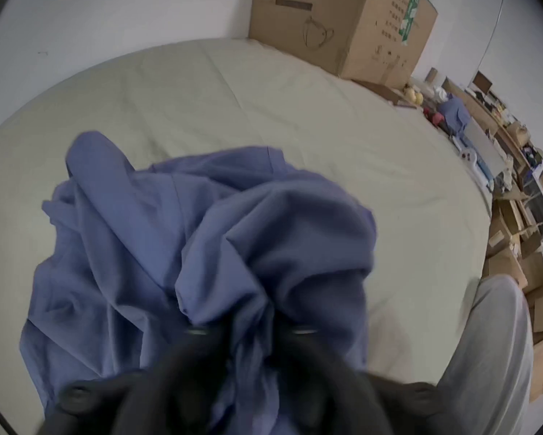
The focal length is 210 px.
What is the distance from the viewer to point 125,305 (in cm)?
9.9

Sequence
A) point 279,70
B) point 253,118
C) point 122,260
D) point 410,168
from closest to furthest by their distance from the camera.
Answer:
point 122,260
point 253,118
point 410,168
point 279,70

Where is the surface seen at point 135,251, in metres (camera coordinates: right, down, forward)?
(-0.089, 0.022, 0.114)

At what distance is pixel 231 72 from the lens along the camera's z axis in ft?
1.297

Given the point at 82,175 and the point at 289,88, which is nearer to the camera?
the point at 82,175

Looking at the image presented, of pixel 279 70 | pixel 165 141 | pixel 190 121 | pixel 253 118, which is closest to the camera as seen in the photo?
pixel 165 141

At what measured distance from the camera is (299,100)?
35.8 cm

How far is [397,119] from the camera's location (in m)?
0.452

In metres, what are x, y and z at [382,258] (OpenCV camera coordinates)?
(0.122, 0.043, 0.202)

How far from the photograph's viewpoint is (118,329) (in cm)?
10.1

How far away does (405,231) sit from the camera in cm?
23.2

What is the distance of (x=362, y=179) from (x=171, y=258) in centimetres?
25.1

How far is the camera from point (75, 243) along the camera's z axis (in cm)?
11.4

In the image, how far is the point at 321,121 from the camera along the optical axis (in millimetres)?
327

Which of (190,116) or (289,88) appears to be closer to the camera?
(190,116)

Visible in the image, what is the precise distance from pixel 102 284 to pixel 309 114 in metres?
0.371

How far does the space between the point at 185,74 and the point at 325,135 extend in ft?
1.123

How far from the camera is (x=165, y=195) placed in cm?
13.4

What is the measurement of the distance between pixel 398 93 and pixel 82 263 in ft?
3.453

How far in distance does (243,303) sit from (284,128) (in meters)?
0.263

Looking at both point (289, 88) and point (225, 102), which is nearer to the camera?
point (225, 102)

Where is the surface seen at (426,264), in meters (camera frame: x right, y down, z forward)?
(0.201, 0.057, 0.214)

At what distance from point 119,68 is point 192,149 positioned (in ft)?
1.798
